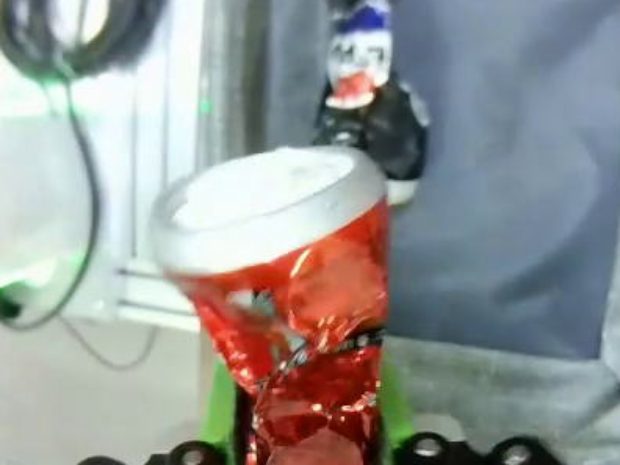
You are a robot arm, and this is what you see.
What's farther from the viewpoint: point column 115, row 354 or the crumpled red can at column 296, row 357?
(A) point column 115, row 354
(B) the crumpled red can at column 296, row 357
(A)
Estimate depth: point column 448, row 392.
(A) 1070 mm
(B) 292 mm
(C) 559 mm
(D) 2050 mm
(B)
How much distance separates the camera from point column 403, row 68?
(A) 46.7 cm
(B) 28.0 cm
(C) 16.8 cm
(B)
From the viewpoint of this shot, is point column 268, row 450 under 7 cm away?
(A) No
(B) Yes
(A)
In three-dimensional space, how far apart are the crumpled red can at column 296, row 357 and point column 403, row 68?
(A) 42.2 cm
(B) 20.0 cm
(B)
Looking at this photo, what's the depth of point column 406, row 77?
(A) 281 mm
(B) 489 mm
(A)
